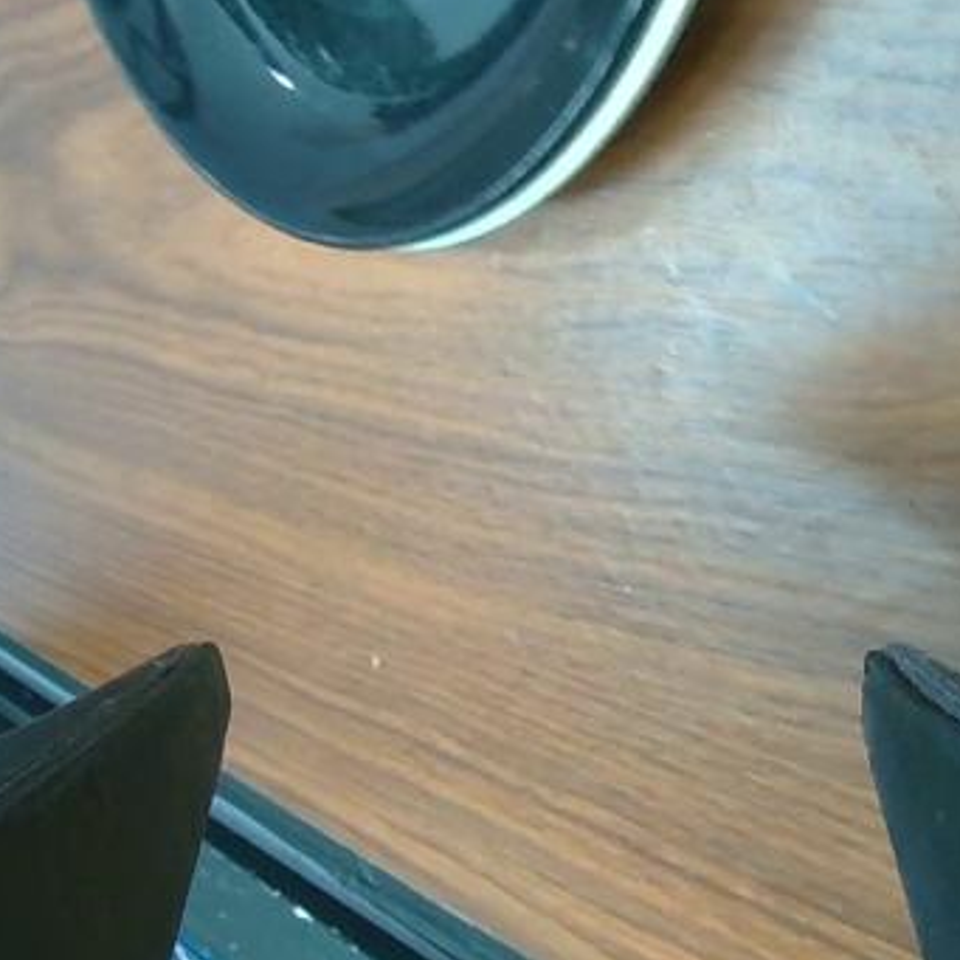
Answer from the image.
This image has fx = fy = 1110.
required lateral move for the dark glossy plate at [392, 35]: Left.
